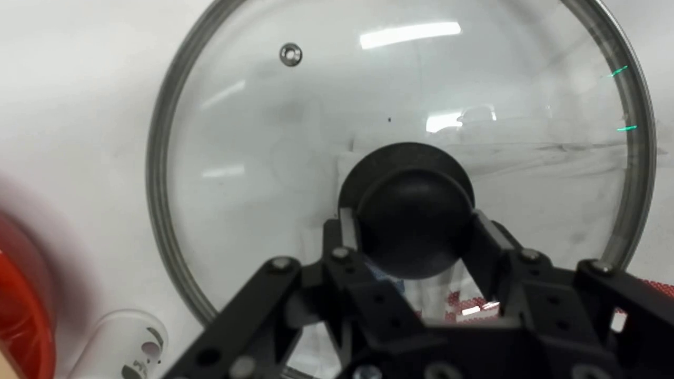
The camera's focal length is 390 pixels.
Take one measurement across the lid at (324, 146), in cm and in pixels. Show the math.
Physical size ≈ 24.9 cm
Edges: (147, 170), (649, 103)
Size in pixels = √((649 - 147)² + (170 - 103)²) = 506 px
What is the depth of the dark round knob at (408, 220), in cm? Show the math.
Physical size ≈ 4.3 cm
Edges: (358, 205), (461, 237)
Size in pixels = √((461 - 358)² + (237 - 205)²) = 108 px
Depth = focal length × physical size / size in pixels = 390 × 4.3 / 108 = 15.5 cm
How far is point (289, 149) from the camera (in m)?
0.223
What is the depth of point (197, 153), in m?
0.220
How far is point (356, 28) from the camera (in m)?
0.209
